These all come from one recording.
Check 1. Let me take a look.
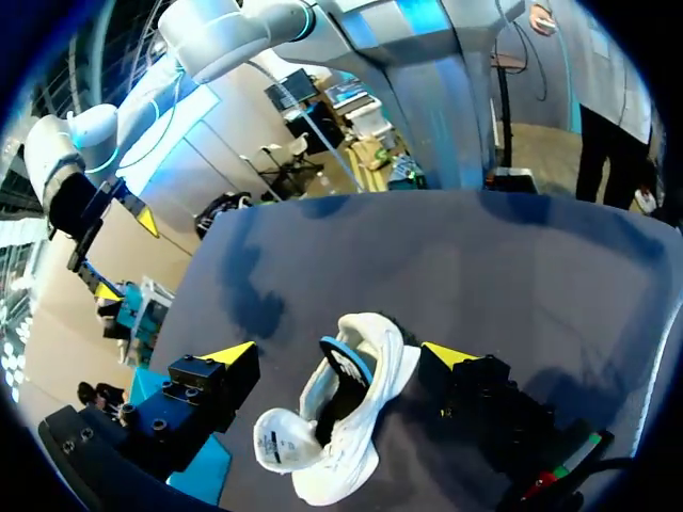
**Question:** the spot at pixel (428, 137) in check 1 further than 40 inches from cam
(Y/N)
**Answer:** N

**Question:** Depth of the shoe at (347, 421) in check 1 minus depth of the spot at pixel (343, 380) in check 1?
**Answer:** -3.6 inches

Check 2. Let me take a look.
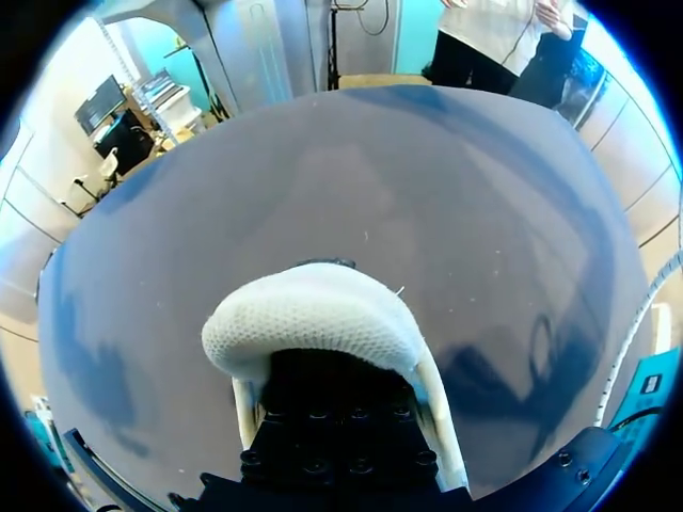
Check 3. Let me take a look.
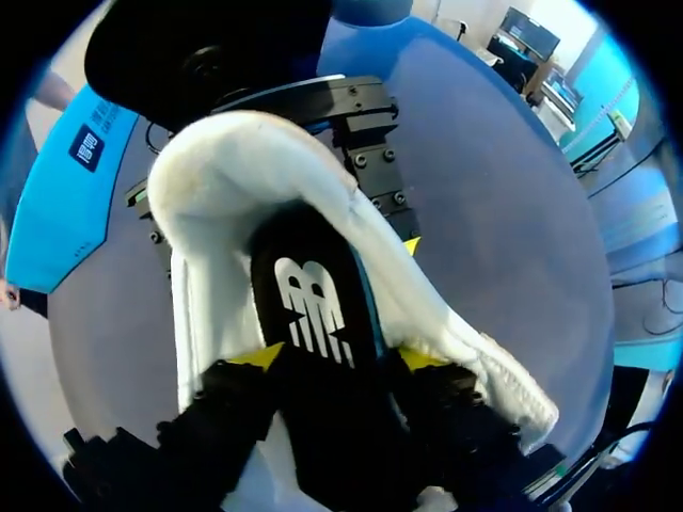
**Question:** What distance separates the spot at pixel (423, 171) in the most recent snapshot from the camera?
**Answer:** 6.5 inches

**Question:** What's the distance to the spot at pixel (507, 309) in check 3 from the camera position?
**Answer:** 5.6 inches

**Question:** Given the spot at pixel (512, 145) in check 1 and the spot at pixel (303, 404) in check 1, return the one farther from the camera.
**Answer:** the spot at pixel (512, 145) in check 1

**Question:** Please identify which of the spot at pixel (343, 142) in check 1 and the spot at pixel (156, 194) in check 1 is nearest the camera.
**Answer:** the spot at pixel (156, 194) in check 1

